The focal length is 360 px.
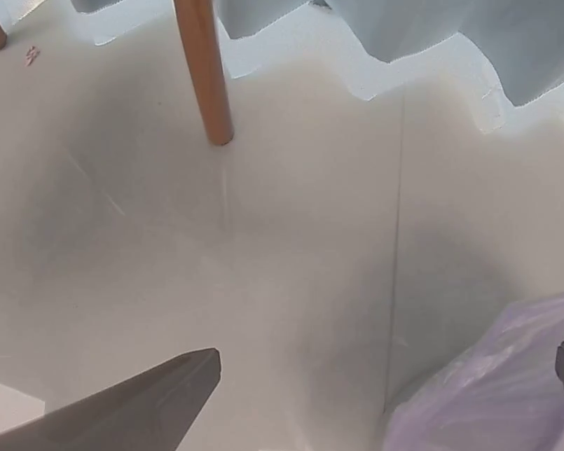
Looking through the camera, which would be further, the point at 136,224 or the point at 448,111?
the point at 448,111

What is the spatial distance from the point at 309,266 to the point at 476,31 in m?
0.344

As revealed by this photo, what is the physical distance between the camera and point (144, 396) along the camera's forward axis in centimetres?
7.4

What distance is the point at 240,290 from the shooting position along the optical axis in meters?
0.344

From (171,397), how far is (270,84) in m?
0.389

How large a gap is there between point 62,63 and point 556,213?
65.8 centimetres

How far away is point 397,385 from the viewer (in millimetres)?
323

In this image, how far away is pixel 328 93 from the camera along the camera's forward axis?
416mm

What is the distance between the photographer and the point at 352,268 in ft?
1.165

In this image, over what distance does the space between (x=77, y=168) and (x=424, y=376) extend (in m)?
0.405

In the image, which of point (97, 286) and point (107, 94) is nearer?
point (97, 286)

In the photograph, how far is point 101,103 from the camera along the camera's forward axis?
391 mm

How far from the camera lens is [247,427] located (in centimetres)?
31.0

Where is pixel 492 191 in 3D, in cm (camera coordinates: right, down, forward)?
(25.4, -3.7, 39.0)

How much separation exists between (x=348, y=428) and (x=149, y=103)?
0.388m

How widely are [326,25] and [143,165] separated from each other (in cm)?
30.1

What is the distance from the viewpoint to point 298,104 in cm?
40.7

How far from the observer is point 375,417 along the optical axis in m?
0.315

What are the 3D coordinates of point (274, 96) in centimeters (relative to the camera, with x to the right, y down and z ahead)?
(-1.3, -14.8, 40.9)

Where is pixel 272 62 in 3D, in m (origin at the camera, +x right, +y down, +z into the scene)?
(-0.018, -0.198, 0.423)
